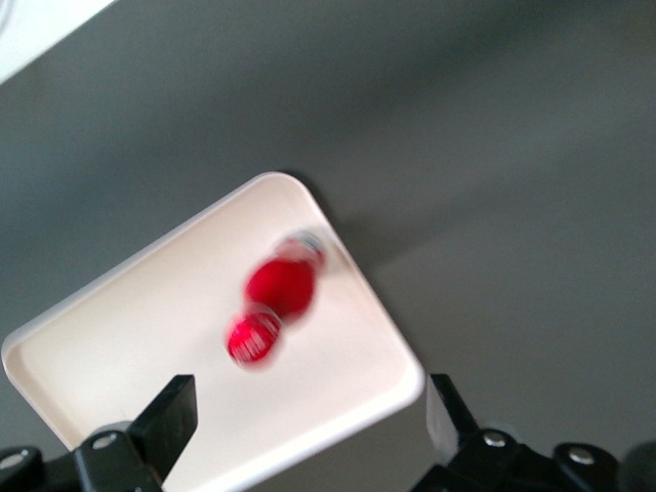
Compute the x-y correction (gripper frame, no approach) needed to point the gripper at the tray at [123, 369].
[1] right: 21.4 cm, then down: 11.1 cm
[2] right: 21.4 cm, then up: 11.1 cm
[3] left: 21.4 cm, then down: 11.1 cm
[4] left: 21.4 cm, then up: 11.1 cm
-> 3
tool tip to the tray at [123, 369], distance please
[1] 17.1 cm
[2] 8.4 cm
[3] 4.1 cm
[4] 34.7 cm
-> 4
